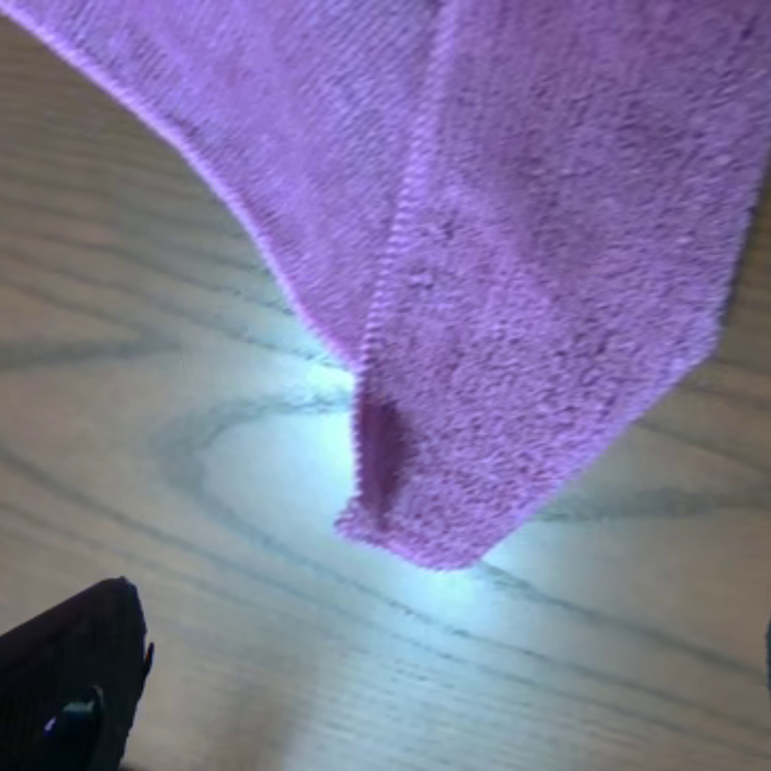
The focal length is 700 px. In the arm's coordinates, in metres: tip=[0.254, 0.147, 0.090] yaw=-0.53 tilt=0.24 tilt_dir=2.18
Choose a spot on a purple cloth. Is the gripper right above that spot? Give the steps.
Purple cloth: at (480, 159)
Going straight down, the gripper lands at: (522, 422)
Error right in the image ≈ -0.013 m
Error up in the image ≈ 0.061 m
Image right, in the arm's axes = (cos(yaw), sin(yaw)) = (cos(-0.53), sin(-0.53)) = (0.863, -0.506)
Image up, in the arm's axes = (-sin(yaw), cos(yaw)) = (0.506, 0.863)
Move = error right * image right + error up * image up = -0.013 * (0.863, -0.506) + 0.061 * (0.506, 0.863) = (0.020, 0.059) m
New position = tip + move = (0.254, 0.147) + (0.020, 0.059) = (0.274, 0.206) m
Distance to move = sqrt(0.020^2 + 0.059^2) = 0.062 m
Lined up (within 0.02 m)? 0.062 >= 0.02, so no
